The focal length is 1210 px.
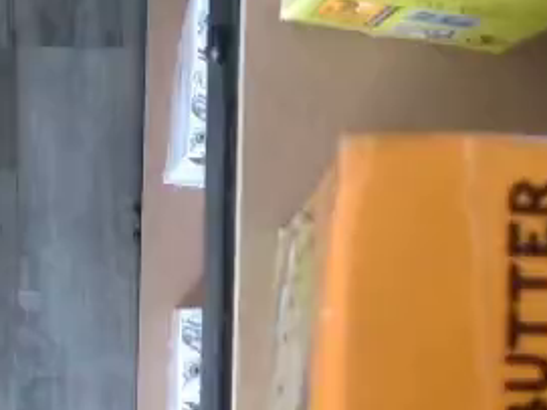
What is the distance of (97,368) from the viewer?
0.955 m

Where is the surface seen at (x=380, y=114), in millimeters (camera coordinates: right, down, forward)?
(22, -19, 258)

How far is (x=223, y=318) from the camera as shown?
27.7 centimetres

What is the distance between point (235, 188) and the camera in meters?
0.264

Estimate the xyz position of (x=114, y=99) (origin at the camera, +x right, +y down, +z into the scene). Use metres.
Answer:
(-0.128, -0.084, 0.975)

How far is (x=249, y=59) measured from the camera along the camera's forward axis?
0.842 ft

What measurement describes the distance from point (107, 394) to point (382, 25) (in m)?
0.747

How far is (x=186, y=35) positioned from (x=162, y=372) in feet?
0.818

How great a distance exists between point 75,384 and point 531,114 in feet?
2.423

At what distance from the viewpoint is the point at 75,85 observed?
971 millimetres

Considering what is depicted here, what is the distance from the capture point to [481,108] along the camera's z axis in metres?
0.261

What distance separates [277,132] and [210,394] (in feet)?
0.233

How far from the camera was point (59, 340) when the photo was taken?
0.953 m

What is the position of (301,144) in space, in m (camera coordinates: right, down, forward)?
(0.006, -0.013, 0.256)

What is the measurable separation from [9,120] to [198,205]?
18.0 centimetres

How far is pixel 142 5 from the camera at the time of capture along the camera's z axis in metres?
0.984

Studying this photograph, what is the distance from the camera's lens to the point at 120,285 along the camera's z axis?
37.93 inches

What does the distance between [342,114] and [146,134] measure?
2.170ft
